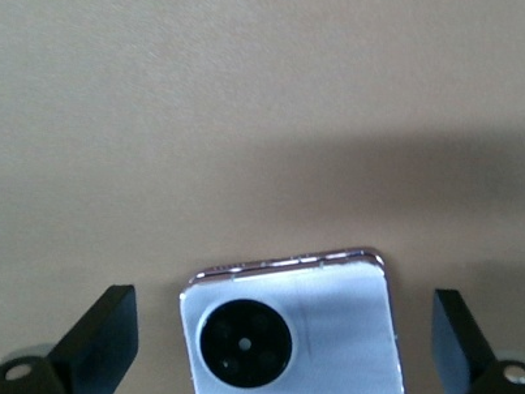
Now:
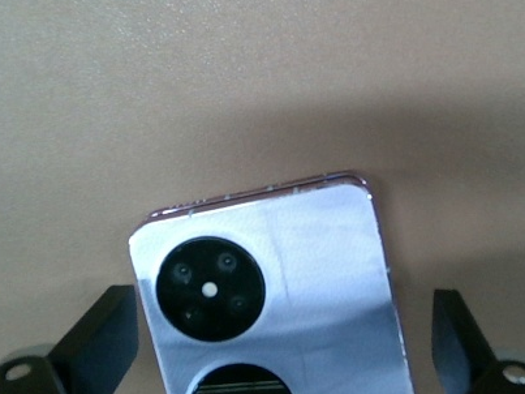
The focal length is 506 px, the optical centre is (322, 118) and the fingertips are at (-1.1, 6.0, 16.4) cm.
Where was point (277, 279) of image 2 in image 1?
[301, 340]
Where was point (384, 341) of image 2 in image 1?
out of view
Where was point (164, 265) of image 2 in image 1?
[208, 321]
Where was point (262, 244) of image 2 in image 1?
[291, 309]
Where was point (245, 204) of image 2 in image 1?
[279, 273]
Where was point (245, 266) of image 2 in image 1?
[276, 327]
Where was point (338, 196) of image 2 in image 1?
[357, 272]
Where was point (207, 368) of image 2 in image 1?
out of view
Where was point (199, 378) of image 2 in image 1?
out of view
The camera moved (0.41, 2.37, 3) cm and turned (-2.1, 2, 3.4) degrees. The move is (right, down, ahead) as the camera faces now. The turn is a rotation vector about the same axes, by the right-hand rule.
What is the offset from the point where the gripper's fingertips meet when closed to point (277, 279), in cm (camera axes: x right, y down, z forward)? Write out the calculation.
In image 1: (301, 340)
Lens distortion: small
With the camera's turn undone = (301, 340) rotated by (2.1, -2, -3.4) degrees = (296, 320)
Disparity in y = 320 - 279 = 41 px
Pixels from centre = 320 - 118 = 202 px
Depth = (focal length * move down - pixels from centre * move ahead) / disparity = (506 * 2.37 - 202 * 3) / 41 = (1199.22 - 606) / 41 = 593.22 / 41 = 14.5 cm
Right of the camera = (x - centre x) * depth / focal length = (277 - 322) * 14.5 / 506 = -1.3 cm
Down from the camera = (y - centre y) * depth / focal length = (279 - 118) * 14.5 / 506 = 4.6 cm
Offset = (right, down, depth) - fingertips = (-1.3, 4.6, 14.5) - (-1.1, 6.0, 16.4) = (-0.2, -1.4, -1.9) cm
Between the fingers? maybe
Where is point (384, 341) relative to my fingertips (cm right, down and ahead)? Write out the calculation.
In image 1: out of view, so can't triangulate
Depth ≈ 14.9 cm
Right of the camera = (x - centre x) * depth / focal length = (384 - 322) * 14.9 / 506 = 1.8 cm
Down from the camera = (y - centre y) * depth / focal length = (341 - 118) * 14.9 / 506 = 6.6 cm
Offset = (right, down, depth) - fingertips = (1.8, 6.6, 14.9) - (-1.1, 6.0, 16.4) = (2.9, 0.6, -1.5) cm
Between the fingers? maybe
